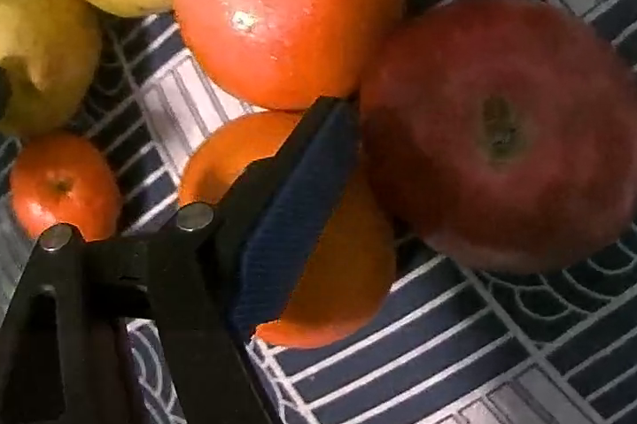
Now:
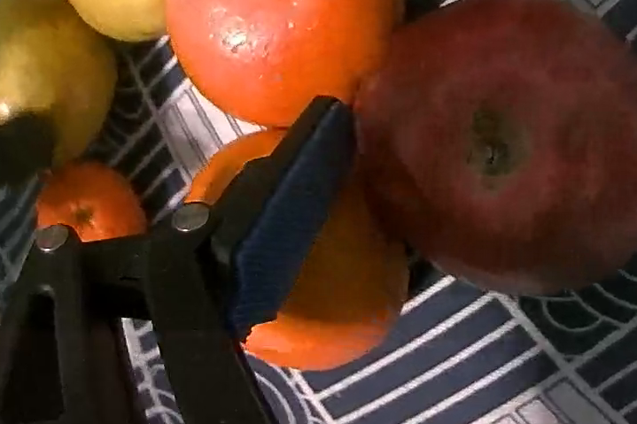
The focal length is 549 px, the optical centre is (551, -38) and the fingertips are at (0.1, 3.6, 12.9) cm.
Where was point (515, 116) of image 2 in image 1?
[522, 106]
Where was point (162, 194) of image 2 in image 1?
[138, 171]
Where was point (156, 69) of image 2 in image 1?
[140, 46]
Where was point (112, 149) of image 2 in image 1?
[87, 123]
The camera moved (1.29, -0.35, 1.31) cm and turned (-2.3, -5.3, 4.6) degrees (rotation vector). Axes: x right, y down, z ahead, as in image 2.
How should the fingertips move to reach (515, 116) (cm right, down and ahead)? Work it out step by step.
In image 1: (522, 106)
Lens distortion: small
Without the rotation = (522, 106) rotated by (2.3, 5.3, -4.6) degrees = (583, 83)
Shift in x = 583 - 515 = 68 px
Pixels from centre = 583 - 551 = 32 px
Depth = (focal length · move right - pixels from centre · move ahead) / shift = (549 · 1.29 - 32 · 1.31) / 68 = (708.21 - 41.92) / 68 = 666.29 / 68 = 9.8 cm
Right of the camera ≈ -0.7 cm
Down from the camera ≈ 2.9 cm
From the fingertips = (right, down, depth) - fingertips = (-0.7, 2.9, 9.8) - (0.1, 3.6, 12.9) = (-0.8, -0.7, -3.1) cm
Is that point where the fingertips would close? maybe
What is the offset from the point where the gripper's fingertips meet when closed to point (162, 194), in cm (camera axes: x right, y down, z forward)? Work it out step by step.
In image 1: (138, 171)
Lens distortion: significant, but it mostly cancels in the depth
Without the rotation = (138, 171) rotated by (2.3, 5.3, -4.6) degrees = (233, 163)
Shift in x = 233 - 162 = 71 px
Pixels from centre = 233 - 551 = -318 px
Depth = (focal length · move right - pixels from centre · move ahead) / shift = (549 · 1.29 - (-318) · 1.31) / 71 = (708.21 - (-416.58)) / 71 = 1124.79 / 71 = 15.8 cm
Right of the camera ≈ -15.1 cm
Down from the camera ≈ 9.0 cm
From the fingertips = (right, down, depth) - fingertips = (-15.1, 9.0, 15.8) - (0.1, 3.6, 12.9) = (-15.2, 5.4, 2.9) cm
Is that point where the fingertips would close? no
